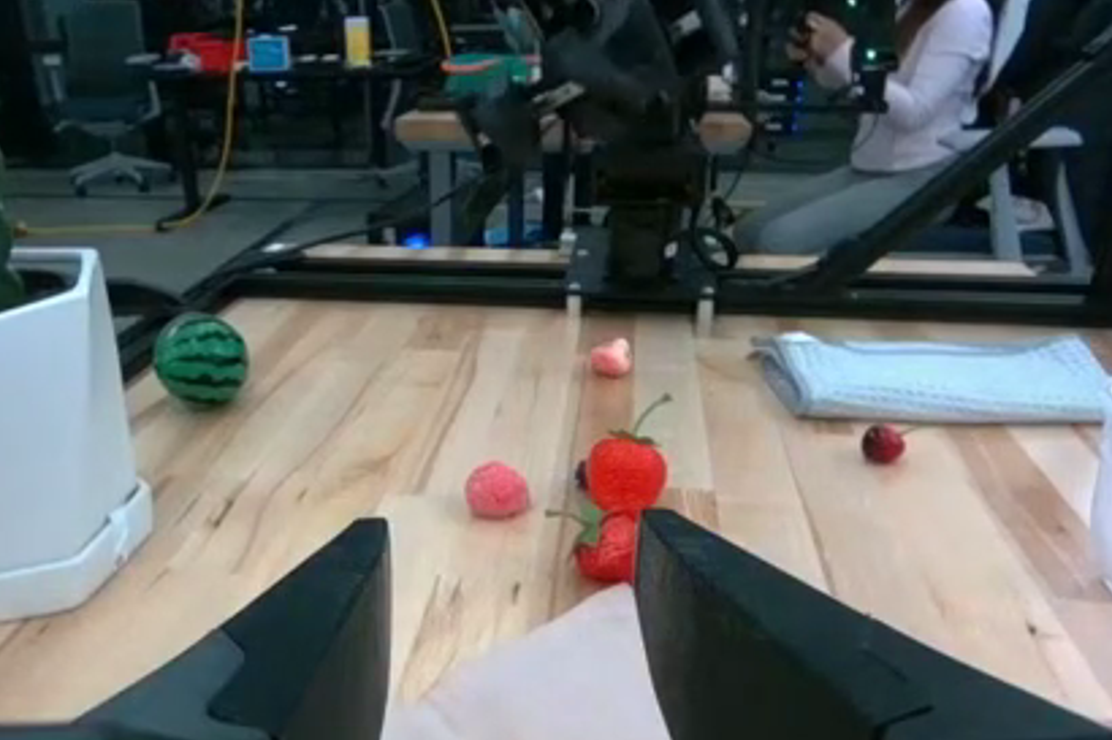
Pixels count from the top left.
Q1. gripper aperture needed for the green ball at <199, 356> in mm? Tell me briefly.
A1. Around 63 mm across.

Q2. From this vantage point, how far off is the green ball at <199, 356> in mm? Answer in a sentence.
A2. That's 571 mm.

